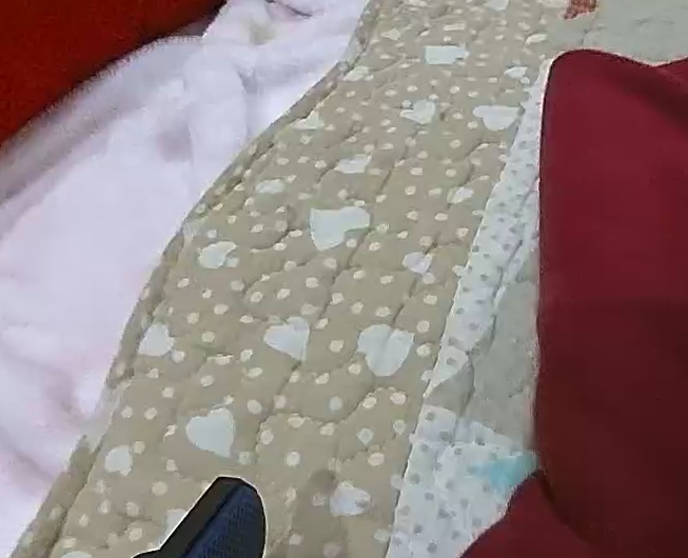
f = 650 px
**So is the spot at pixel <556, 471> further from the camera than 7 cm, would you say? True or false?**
true

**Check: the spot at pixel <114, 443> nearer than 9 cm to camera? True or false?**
false

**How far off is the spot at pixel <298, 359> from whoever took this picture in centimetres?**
16.0 cm

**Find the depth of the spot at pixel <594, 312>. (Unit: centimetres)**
12.8 cm

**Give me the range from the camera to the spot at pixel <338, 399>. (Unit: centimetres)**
14.9 cm

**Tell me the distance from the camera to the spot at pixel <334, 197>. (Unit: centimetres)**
19.7 cm

